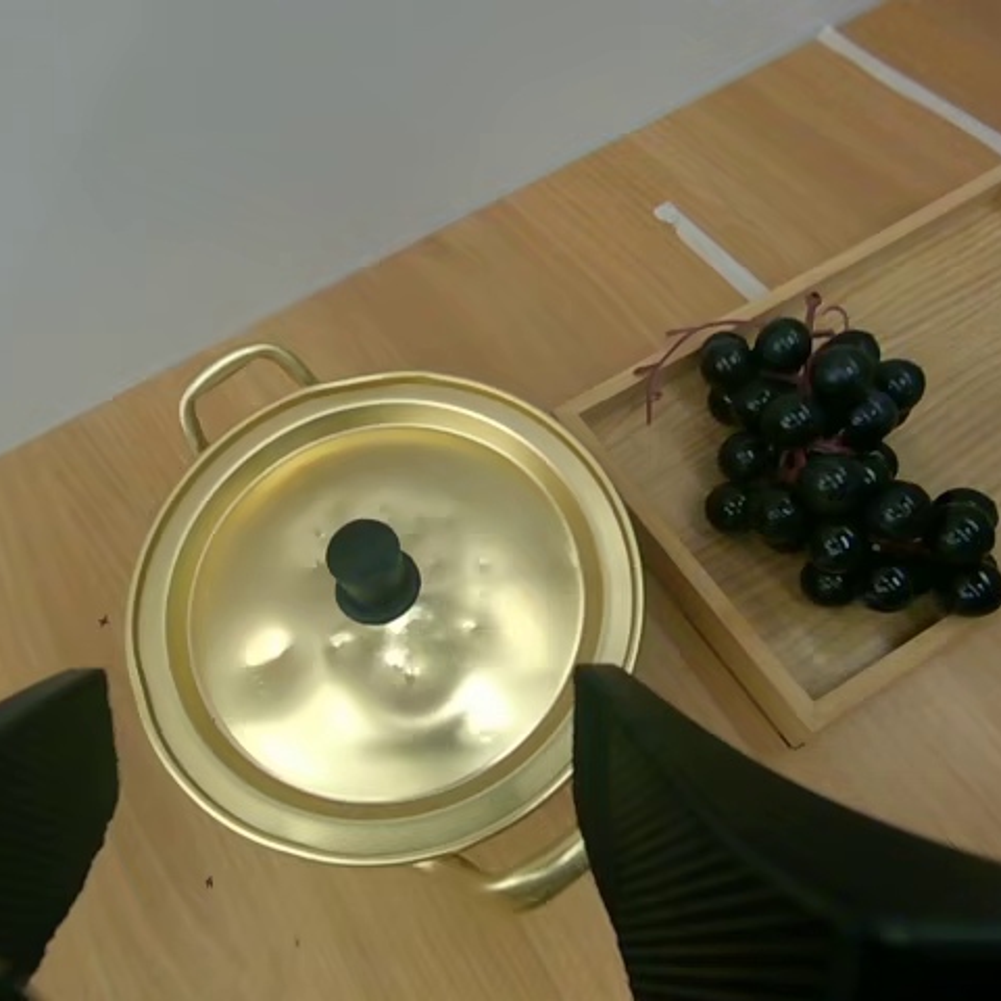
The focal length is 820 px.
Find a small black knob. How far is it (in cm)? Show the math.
Pixel: (374, 570)
Endpoints: (340, 527), (397, 617)
Apparent size = sqrt((397 - 340)^2 + (617 - 527)^2) = 107 px
True size: about 3.4 cm
Depth = focal length * true size / apparent size = 820 * 3.4 / 107 = 26.1 cm
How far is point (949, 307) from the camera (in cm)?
36.4
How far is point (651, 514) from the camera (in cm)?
31.8
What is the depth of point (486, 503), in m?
0.276
